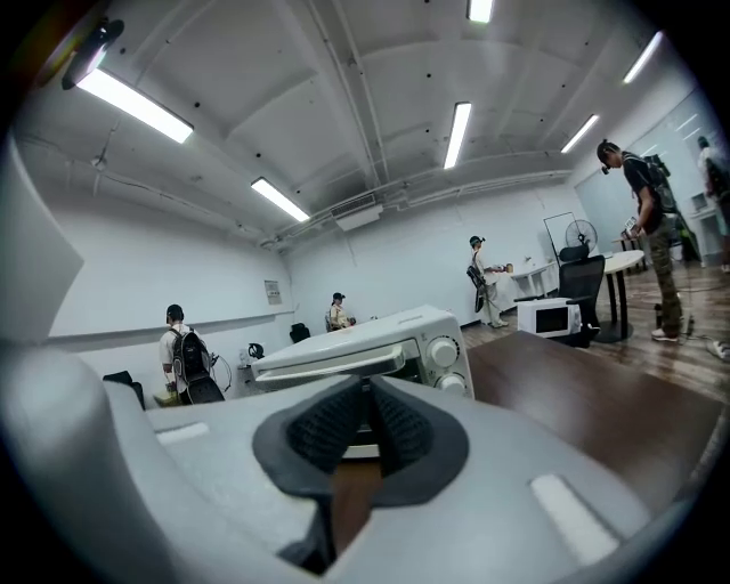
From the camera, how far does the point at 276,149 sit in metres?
1.847

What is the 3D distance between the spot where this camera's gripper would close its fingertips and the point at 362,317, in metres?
3.719

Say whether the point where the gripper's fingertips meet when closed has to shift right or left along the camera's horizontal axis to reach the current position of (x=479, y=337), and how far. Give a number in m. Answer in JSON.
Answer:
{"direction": "right", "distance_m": 1.976}

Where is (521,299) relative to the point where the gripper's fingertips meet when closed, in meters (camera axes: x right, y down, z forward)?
(1.311, 0.006, 1.051)

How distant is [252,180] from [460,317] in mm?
4349

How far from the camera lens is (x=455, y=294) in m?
3.338

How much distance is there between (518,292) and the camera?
2975 mm

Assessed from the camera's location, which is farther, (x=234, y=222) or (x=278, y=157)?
(x=234, y=222)

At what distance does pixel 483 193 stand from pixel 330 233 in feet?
12.266

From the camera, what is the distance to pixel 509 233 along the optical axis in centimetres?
304.4

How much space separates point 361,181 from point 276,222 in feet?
6.427

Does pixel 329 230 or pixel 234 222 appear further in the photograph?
pixel 329 230

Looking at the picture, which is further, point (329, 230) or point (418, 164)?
point (329, 230)

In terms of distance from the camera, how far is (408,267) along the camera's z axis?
11.736 feet

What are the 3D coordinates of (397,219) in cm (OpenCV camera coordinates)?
(69.2, -162.9, 364.7)

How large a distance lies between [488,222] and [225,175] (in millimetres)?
4886

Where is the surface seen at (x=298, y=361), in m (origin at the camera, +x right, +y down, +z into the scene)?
(-0.126, 0.127, 0.294)

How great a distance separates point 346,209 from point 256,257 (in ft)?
7.007

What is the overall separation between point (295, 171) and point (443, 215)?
3.035 metres

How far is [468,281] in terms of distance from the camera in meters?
3.281

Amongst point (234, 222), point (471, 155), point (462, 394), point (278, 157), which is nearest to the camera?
point (462, 394)

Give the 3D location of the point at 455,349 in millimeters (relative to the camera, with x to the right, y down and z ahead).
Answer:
(130, 84, 229)

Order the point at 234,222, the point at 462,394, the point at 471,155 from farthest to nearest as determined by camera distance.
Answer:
the point at 471,155 → the point at 234,222 → the point at 462,394

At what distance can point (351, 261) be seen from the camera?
387.6 cm

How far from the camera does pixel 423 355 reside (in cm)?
24.9

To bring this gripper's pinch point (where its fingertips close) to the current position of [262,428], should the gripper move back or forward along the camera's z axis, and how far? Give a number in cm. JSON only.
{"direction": "back", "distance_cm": 5.8}

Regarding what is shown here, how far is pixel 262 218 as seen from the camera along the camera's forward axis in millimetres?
2979
